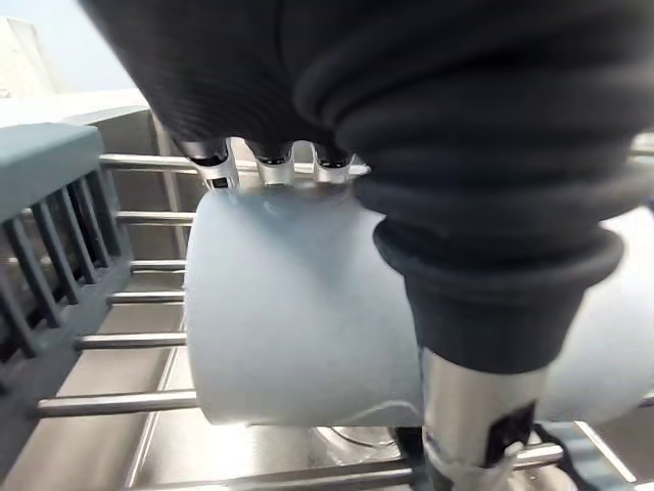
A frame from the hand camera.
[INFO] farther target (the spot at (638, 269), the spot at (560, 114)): spot at (638, 269)
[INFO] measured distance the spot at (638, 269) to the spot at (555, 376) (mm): 40
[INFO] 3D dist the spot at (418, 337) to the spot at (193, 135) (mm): 68
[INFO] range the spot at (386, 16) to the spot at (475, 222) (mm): 27
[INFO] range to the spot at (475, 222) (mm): 42
